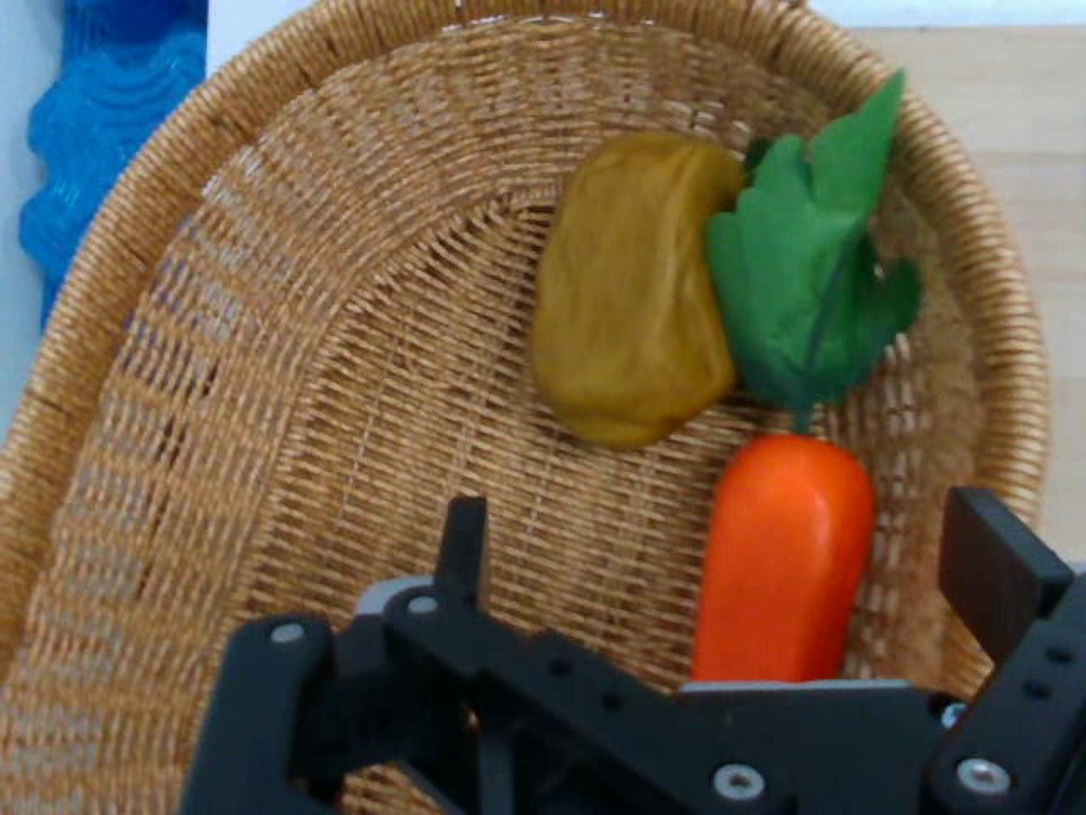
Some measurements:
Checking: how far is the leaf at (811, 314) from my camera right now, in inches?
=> 10.8 inches
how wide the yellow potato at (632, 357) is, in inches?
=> 2.0 inches
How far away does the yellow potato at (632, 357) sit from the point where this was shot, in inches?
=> 11.0 inches
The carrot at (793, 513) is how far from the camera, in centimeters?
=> 26.4 centimeters
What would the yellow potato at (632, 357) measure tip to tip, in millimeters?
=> 90 millimeters
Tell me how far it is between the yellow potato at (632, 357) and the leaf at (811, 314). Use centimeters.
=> 4.9 centimeters
